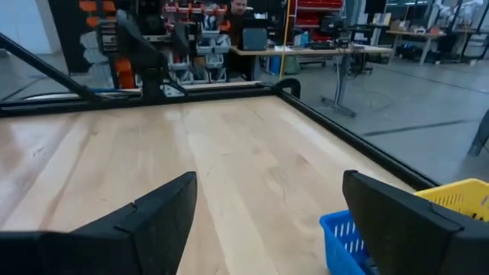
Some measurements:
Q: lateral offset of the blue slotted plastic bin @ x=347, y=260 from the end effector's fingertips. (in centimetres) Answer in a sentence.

For the fingers to line up with the blue slotted plastic bin @ x=347, y=260, the hand should shift 7.1 centimetres right.

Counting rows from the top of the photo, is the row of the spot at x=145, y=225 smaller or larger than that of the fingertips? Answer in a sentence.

The row number is larger for the spot at x=145, y=225.

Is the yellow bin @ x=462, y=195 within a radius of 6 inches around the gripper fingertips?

no

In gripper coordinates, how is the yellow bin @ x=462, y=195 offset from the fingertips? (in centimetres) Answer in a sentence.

Measured from the fingertips in the end effector's frame, the yellow bin @ x=462, y=195 lies 24.5 centimetres right, 10.9 centimetres down and 15.1 centimetres forward.

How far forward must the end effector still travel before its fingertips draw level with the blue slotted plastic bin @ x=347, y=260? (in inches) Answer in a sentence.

In the pointing direction, the distance still to close between the jaws and the blue slotted plastic bin @ x=347, y=260 is 2.2 inches.

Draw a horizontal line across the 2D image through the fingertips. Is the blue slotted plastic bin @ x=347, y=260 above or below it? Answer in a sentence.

The blue slotted plastic bin @ x=347, y=260 appears below the fingertips in the 2D image.

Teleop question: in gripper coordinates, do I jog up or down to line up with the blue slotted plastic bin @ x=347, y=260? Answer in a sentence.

For pointing at the blue slotted plastic bin @ x=347, y=260, the required vertical shift in the gripper's frame is down.

